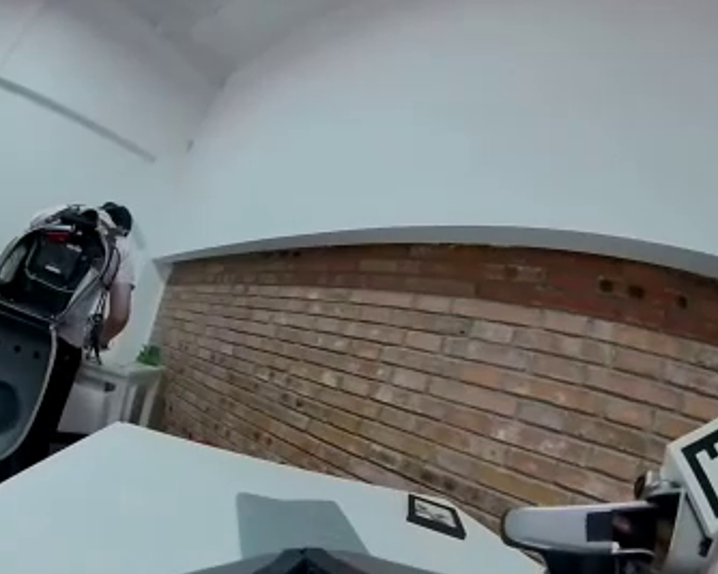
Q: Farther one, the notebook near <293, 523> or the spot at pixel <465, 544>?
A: The spot at pixel <465, 544> is deeper.
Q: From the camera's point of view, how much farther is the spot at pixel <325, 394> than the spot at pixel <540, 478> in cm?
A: Something like 39.2 cm.
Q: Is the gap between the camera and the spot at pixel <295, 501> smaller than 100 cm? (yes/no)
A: Yes
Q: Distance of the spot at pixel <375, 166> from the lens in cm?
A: It's roughly 113.2 cm from the lens.
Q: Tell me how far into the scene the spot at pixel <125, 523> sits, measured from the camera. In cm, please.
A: That's 21.8 cm.
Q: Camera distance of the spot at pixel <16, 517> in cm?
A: Maybe 14.3 cm.
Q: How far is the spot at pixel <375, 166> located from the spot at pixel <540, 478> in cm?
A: About 103.0 cm, straight-line.
